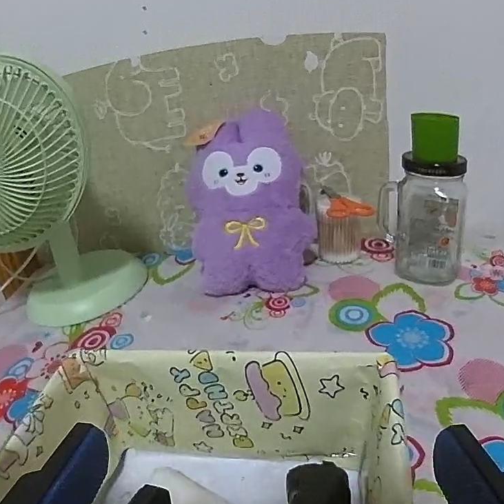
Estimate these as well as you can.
Operator: If you covered the half of the photo that does show the part of the yellow birthday-print box at (394, 500), which half would stay visible, left or right?
Robot: left
Operator: If the purple plush toy is pushed straight away from the mint-green desk fan, which way does the purple plush toy slide in the image, left or right?
Robot: right
Operator: Sorting the purple plush toy and the mint-green desk fan by pixel x in ascending order, which comes first, the mint-green desk fan or the purple plush toy?
Robot: the mint-green desk fan
